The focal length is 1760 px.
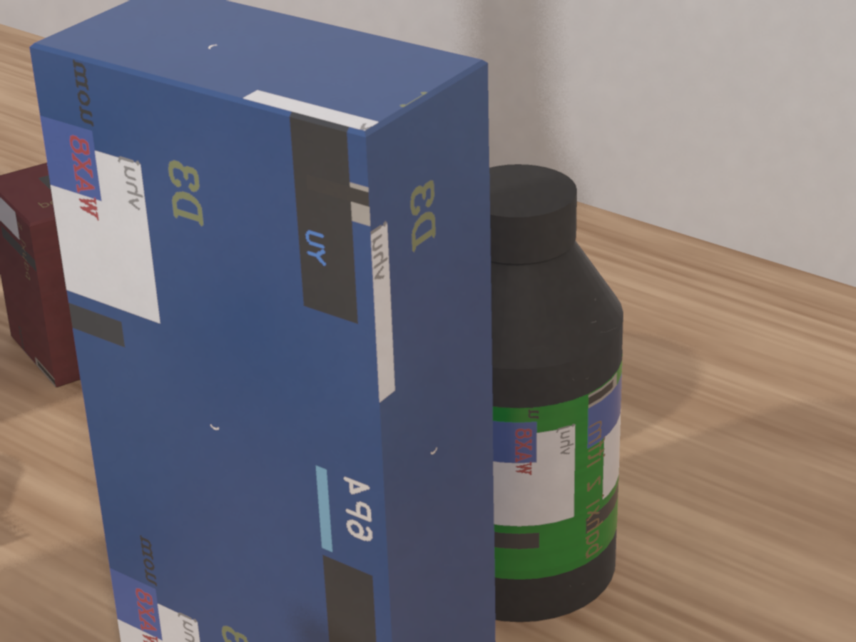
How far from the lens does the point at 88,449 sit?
557 millimetres

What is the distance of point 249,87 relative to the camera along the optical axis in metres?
0.33

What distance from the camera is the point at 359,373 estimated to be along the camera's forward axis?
0.34 meters

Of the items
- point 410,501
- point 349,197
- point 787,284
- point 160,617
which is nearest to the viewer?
point 349,197

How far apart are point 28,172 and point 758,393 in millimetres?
253

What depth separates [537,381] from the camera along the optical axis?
17.31 inches

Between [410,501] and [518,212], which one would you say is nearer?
[410,501]

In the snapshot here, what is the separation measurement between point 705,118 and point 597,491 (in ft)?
0.71

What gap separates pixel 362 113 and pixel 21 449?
0.28 m

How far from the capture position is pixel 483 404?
0.37 m

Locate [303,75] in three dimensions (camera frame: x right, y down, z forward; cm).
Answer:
(-2.4, -4.6, 33.3)

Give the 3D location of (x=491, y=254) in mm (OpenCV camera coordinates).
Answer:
(16, -17, 437)

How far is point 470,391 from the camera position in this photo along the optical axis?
1.205 ft

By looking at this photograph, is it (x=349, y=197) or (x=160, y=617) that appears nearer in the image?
(x=349, y=197)

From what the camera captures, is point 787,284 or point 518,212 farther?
point 787,284

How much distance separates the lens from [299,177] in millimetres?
323

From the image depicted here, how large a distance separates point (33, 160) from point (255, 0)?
0.385 ft

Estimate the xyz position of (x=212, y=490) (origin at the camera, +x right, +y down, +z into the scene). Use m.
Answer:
(-0.047, 0.037, 0.381)

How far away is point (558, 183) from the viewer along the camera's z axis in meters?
0.45

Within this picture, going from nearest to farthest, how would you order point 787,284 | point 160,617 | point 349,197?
point 349,197, point 160,617, point 787,284

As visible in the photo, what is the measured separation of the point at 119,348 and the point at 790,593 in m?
0.21

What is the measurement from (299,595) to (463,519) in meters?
0.04

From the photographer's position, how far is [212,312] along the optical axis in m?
0.35
